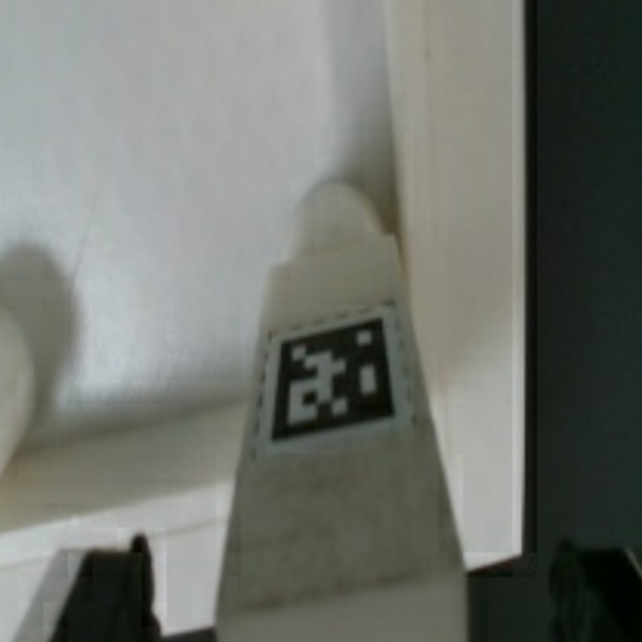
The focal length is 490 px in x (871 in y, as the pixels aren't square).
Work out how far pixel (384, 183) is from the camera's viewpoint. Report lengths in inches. 5.5
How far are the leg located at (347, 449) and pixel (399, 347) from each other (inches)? 0.7
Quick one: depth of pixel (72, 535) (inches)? 5.5
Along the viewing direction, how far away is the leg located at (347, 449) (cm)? 7.5
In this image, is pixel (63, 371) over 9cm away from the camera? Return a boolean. true
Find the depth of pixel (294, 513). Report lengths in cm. 6.9
